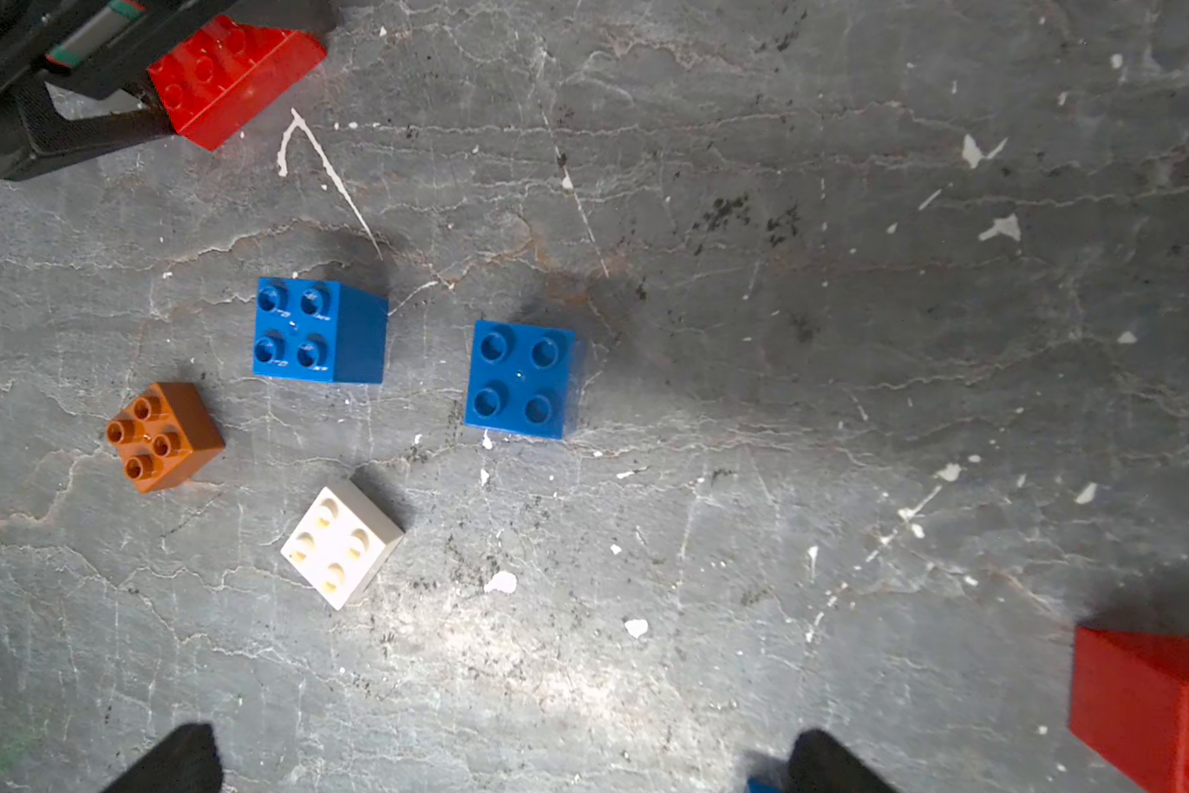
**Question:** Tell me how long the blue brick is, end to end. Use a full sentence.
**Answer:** The length of the blue brick is about 4.5 cm.

